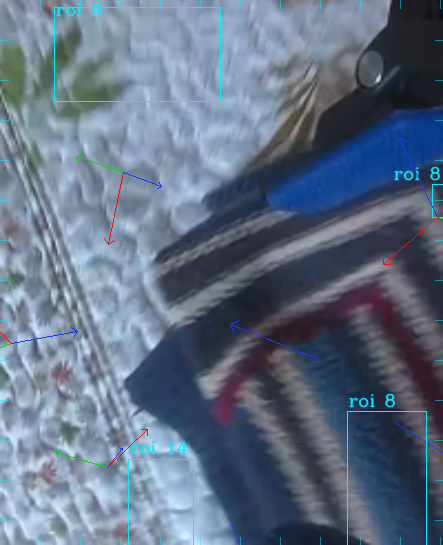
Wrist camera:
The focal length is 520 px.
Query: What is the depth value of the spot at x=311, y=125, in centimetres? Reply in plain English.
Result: Depth: 27.7 cm.
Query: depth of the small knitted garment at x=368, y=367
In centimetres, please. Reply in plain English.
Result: Depth: 18.8 cm.
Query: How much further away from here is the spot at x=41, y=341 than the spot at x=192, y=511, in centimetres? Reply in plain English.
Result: Just about 4.1 cm.
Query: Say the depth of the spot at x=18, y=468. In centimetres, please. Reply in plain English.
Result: The camera is 28.8 cm from the spot at x=18, y=468.
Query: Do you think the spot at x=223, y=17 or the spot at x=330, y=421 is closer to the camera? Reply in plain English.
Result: It looks like the spot at x=330, y=421 is nearer.
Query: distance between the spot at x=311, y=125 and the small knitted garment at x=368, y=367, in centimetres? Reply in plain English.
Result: Estimated: 14.6 cm.
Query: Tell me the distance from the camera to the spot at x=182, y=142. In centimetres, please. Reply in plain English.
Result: Around 29.8 cm.
